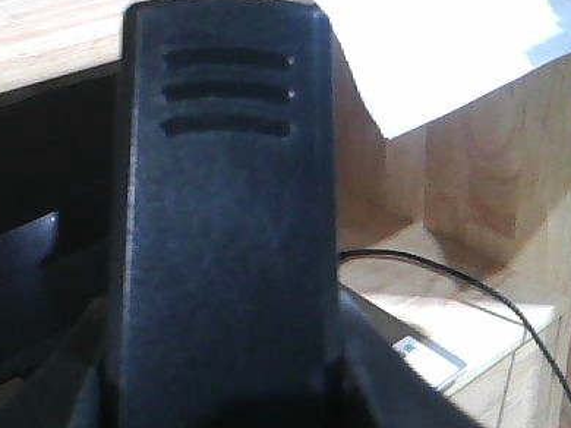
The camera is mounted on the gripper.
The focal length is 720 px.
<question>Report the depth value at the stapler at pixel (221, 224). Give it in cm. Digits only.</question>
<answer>10.0</answer>
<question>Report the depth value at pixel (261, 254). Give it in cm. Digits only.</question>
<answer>10.1</answer>
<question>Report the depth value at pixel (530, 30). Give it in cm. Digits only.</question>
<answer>37.4</answer>
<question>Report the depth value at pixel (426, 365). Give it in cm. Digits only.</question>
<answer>57.2</answer>
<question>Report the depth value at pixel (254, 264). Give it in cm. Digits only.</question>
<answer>10.1</answer>
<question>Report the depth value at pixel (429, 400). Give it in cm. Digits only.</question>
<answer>9.0</answer>
